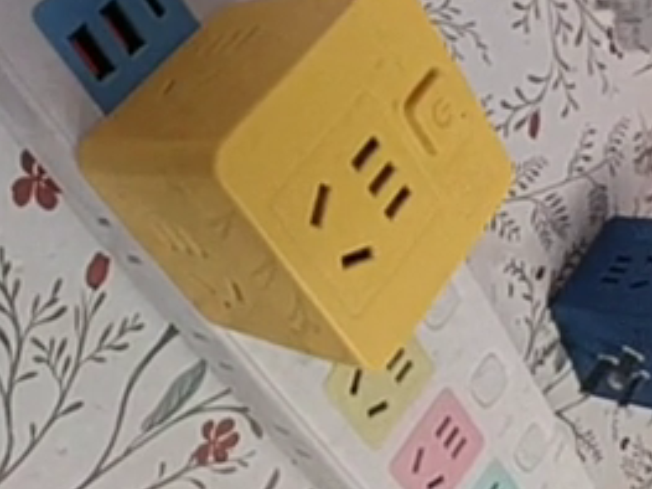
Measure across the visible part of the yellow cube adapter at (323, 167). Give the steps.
Real size ≈ 7.7 cm
Edges: (186, 297), (446, 53)
Apparent size = √((446 - 186)² + (297 - 53)²) = 357 px
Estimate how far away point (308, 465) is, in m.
0.244
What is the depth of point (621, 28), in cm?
35.3
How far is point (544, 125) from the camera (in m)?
0.328
